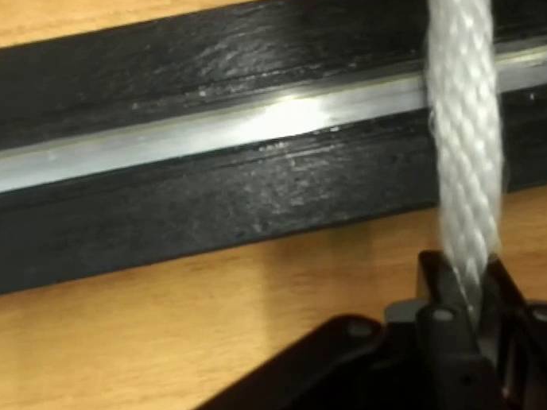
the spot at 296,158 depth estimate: 6.4 inches
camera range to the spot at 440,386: 3.6 inches
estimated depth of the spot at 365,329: 4.6 inches
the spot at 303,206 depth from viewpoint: 6.3 inches
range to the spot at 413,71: 6.4 inches
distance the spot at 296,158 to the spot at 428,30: 2.0 inches
